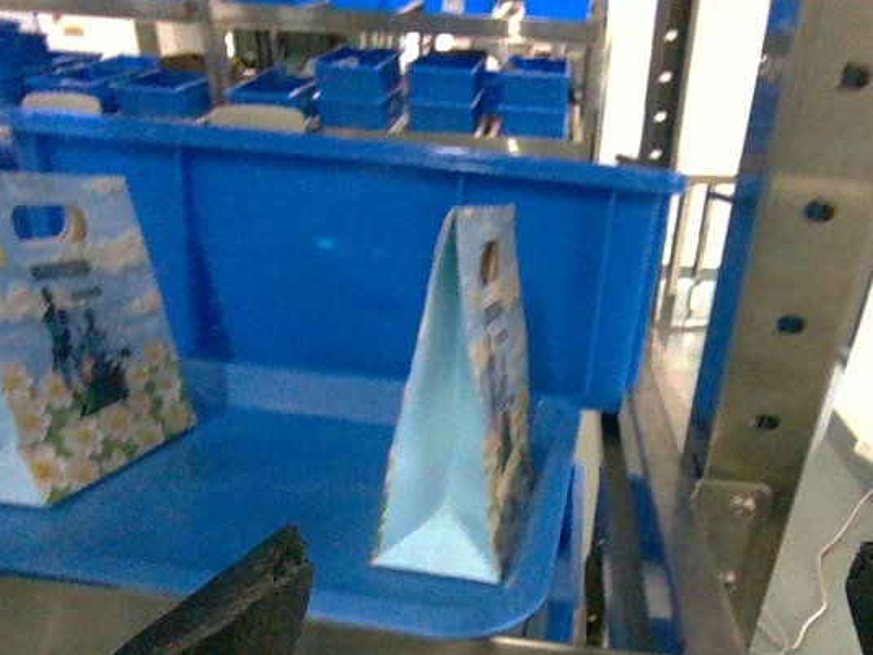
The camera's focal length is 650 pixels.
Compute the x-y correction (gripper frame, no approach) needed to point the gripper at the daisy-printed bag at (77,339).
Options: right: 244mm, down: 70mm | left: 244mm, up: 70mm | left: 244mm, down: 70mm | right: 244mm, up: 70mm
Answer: left: 244mm, down: 70mm
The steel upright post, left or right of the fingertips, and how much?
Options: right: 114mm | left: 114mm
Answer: right: 114mm
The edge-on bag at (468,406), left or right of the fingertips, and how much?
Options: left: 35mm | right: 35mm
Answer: left: 35mm
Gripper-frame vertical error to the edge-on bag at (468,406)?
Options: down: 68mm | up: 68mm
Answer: down: 68mm
